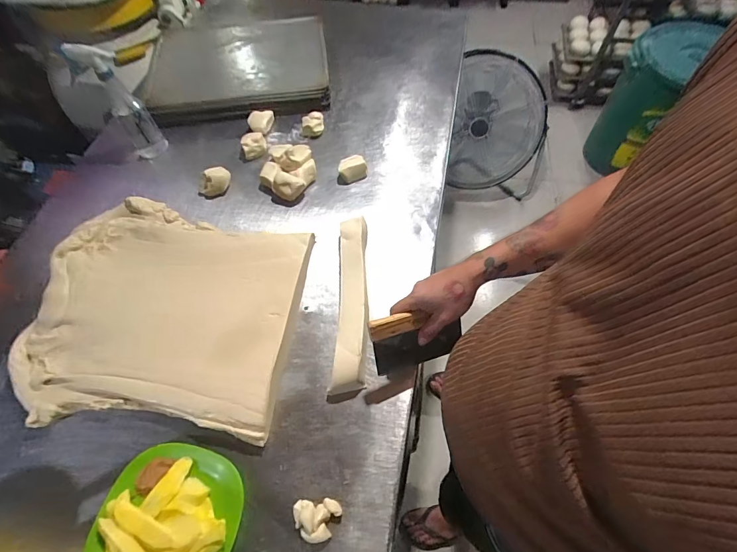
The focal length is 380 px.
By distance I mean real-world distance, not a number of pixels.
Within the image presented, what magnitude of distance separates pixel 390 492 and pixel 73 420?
52.9 cm

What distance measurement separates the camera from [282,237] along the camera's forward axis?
0.746 meters

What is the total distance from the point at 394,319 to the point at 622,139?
1.617m

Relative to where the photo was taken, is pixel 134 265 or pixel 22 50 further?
pixel 22 50

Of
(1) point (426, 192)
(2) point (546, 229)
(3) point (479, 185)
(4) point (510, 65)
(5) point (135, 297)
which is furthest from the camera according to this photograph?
(3) point (479, 185)

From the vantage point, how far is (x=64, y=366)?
0.638 m

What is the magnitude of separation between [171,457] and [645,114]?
1.972 meters

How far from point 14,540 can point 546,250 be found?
0.878m

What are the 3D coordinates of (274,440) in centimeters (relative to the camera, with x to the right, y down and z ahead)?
(-14.6, 25.7, 58.7)

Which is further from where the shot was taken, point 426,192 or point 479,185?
point 479,185

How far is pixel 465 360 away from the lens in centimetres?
42.6

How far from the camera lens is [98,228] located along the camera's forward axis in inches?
30.59

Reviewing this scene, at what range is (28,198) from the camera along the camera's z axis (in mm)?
1076

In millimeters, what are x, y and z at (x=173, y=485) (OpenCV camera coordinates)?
(-283, 305, 547)

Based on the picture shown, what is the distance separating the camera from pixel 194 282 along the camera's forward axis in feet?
2.354

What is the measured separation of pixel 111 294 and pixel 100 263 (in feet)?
0.263

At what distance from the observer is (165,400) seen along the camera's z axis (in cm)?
60.4

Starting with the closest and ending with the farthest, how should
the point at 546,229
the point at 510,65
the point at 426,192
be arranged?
the point at 546,229 < the point at 426,192 < the point at 510,65

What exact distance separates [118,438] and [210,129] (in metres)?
0.782

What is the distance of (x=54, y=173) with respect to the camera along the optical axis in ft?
3.554

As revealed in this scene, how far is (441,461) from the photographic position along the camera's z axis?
51.32 inches

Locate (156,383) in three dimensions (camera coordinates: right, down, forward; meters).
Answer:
(-0.345, 0.176, 0.614)
